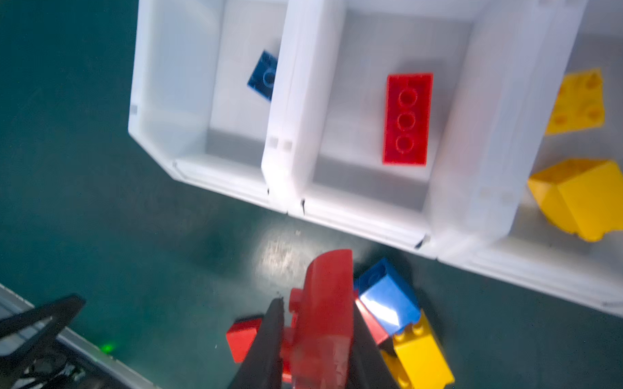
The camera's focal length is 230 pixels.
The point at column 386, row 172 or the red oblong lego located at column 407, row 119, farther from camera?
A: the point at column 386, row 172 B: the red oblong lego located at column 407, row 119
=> A
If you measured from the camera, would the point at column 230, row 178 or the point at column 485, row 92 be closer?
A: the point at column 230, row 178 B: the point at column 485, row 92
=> B
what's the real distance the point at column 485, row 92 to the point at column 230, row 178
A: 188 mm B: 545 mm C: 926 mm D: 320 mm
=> A
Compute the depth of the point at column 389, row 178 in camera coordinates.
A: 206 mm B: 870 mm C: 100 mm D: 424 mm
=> A
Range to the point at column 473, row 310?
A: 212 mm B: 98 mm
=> A
